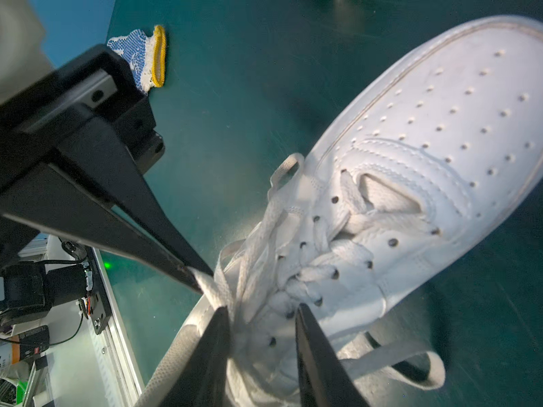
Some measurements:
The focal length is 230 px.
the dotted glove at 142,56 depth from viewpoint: 0.317 m
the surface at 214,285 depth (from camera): 0.107 m
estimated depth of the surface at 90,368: 0.481 m
